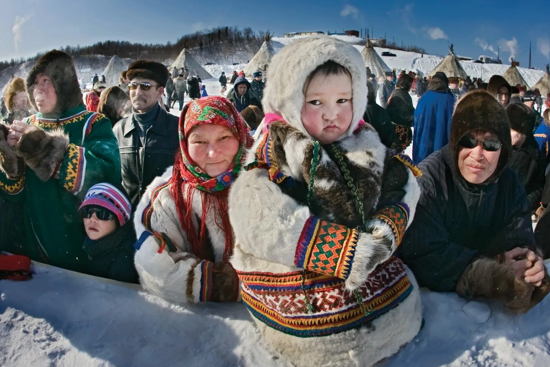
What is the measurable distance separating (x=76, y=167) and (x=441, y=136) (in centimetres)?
396

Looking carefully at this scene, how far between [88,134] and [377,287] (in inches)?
70.9

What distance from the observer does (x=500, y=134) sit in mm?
1704

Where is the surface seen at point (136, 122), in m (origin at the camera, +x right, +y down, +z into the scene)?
(-1.12, -0.49, 3.16)

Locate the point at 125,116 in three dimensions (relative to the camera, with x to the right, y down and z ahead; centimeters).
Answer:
(-149, -67, 390)

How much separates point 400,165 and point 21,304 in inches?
66.5

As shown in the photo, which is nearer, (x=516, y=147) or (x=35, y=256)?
(x=35, y=256)

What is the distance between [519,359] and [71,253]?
2102 millimetres

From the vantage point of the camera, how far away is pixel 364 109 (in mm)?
1490

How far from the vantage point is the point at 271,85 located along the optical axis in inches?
57.0

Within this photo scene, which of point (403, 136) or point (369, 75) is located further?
point (369, 75)

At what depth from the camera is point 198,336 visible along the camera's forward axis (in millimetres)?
1666

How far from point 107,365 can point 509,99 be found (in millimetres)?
5883

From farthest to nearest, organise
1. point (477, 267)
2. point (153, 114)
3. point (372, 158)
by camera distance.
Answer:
point (153, 114), point (477, 267), point (372, 158)

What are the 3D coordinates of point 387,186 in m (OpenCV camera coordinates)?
(0.42, 0.01, 1.44)

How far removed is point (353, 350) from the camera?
4.57 ft

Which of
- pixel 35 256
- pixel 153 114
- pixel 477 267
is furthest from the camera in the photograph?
pixel 153 114

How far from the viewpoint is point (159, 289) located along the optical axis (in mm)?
1710

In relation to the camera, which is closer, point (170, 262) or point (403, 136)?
point (170, 262)

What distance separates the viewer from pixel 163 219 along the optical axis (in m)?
1.79

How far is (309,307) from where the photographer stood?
4.53 ft

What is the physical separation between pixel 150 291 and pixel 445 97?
13.3ft

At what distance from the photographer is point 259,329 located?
1612mm
